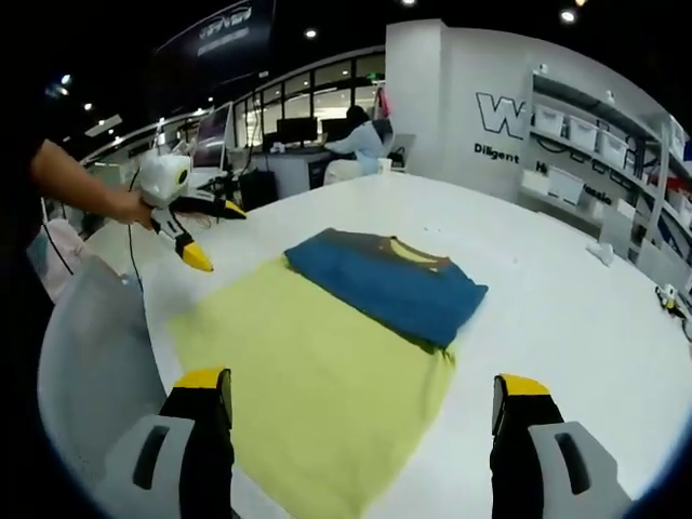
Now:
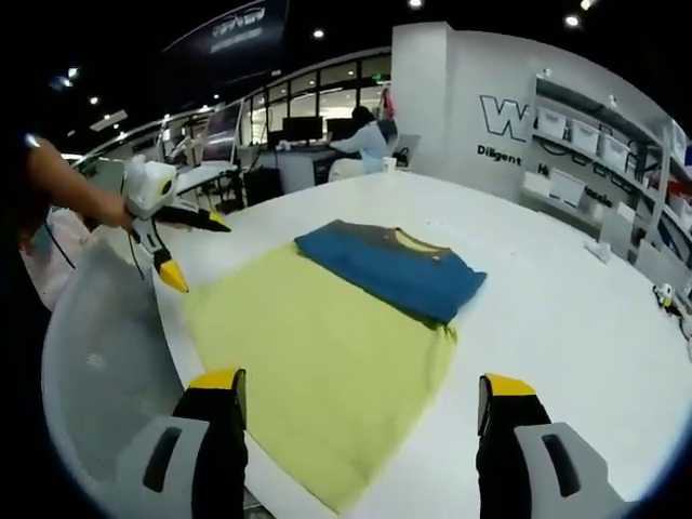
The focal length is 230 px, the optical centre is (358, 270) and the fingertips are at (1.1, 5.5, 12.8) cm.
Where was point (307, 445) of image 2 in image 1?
[296, 474]
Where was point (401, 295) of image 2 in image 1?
[397, 315]
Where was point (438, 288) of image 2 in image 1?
[436, 305]
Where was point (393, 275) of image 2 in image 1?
[387, 291]
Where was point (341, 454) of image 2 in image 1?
[332, 484]
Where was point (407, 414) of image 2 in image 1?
[402, 443]
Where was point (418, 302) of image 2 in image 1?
[415, 322]
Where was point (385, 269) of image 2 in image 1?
[379, 284]
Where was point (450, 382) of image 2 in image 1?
[448, 408]
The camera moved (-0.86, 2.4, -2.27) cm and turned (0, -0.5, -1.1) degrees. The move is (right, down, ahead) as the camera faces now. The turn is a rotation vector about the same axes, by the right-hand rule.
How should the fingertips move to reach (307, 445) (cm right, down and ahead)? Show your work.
In image 1: (296, 474)
Lens distortion: too large to triangulate
Depth ≈ 15.7 cm
Right of the camera ≈ -4.6 cm
Down from the camera ≈ 15.6 cm
Offset = (right, down, depth) − fingertips = (-4.6, 15.6, 15.7) − (1.1, 5.5, 12.8) = (-5.7, 10.1, 2.9) cm
Would the fingertips close on that exact spot? no
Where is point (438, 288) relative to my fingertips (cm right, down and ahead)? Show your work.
In image 1: (436, 305)
Lens distortion: small
Without the rotation = (436, 305) rotated by (0, 0.5, 1.1) degrees = (438, 307)
Shift in y = 307 − 288 = 19 px
Pixels from centre = 307 − 270 = 37 px
Depth = (focal length × move down − pixels from centre × move ahead) ÷ shift = (230 × 2.4 − 37 × (-2.27)) ÷ 19 = (552 − (-83.99)) ÷ 19 = 635.99 ÷ 19 = 33.5 cm
Right of the camera ≈ 12.2 cm
Down from the camera ≈ 2.6 cm
Offset = (right, down, depth) − fingertips = (12.2, 2.6, 33.5) − (1.1, 5.5, 12.8) = (11.1, -2.9, 20.7) cm
Would the fingertips close on that exact spot? no
